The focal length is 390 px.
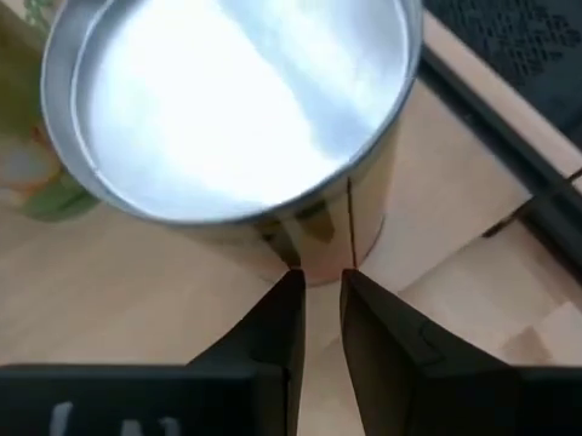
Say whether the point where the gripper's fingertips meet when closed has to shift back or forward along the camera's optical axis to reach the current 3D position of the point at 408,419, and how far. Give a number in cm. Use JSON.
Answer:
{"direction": "back", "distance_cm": 4.8}

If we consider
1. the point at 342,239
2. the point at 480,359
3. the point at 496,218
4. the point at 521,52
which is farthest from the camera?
the point at 521,52

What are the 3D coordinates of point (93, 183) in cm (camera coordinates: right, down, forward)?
(-3.3, -0.6, 6.5)

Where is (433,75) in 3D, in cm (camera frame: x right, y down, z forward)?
(7.0, -7.0, 19.4)

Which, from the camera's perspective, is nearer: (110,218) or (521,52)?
(110,218)

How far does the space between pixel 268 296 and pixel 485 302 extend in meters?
0.137

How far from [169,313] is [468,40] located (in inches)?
21.21

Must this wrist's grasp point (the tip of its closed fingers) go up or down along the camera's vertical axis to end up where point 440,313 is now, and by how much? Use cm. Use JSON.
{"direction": "down", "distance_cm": 2.5}

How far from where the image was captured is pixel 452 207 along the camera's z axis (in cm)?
15.2

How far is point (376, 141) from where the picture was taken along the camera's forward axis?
0.059 m

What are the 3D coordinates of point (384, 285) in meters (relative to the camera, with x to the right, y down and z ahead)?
(0.035, 0.025, 0.149)

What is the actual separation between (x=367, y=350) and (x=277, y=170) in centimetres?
4.3

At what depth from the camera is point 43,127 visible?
135 millimetres

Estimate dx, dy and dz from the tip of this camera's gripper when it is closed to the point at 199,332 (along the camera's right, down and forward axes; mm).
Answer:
(-46, 26, 47)

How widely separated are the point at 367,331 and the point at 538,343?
13.9cm

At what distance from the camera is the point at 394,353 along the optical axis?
0.065m

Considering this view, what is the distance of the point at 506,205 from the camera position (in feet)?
0.490

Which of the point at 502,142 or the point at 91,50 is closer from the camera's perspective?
the point at 91,50

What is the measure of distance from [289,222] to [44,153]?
0.390ft

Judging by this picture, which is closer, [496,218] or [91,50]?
[91,50]

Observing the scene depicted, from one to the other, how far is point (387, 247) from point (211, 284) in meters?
0.072

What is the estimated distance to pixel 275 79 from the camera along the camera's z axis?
0.211 ft

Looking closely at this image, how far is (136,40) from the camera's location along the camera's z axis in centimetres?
7.3

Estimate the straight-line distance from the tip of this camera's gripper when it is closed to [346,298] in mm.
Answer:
15

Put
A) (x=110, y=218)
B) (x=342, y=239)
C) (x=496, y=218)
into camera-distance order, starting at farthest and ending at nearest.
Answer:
(x=110, y=218) > (x=496, y=218) > (x=342, y=239)

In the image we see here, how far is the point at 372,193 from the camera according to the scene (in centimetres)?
8.4

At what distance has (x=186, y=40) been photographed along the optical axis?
0.071m
